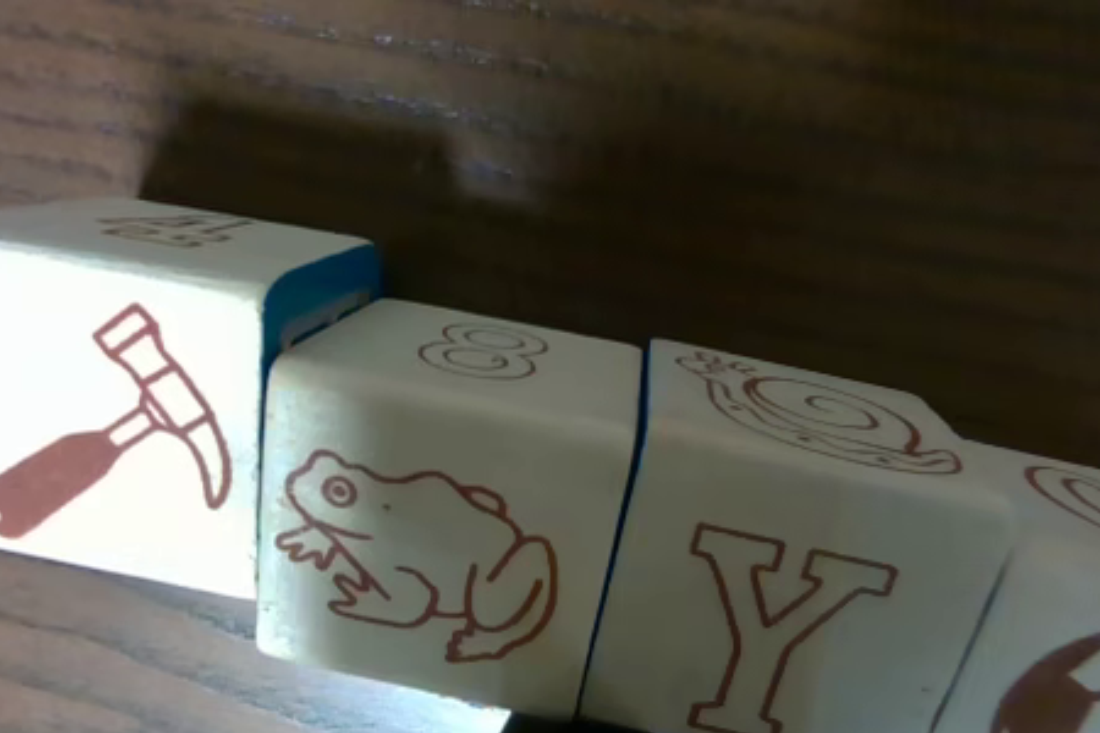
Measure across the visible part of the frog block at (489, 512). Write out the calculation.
True size ≈ 3.0 cm
Edge pixels: (263, 468), (615, 537)
Apparent size = sqrt((615 - 263)^2 + (537 - 468)^2) = 359 px
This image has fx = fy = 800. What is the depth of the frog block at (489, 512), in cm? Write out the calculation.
Depth = focal length * true size / apparent size = 800 * 3.0 / 359 = 6.7 cm
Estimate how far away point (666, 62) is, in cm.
7.9
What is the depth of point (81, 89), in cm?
8.6
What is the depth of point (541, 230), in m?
0.086
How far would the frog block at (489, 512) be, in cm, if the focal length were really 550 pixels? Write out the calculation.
Depth = focal length * true size / apparent size = 550 * 3.0 / 359 = 4.6 cm
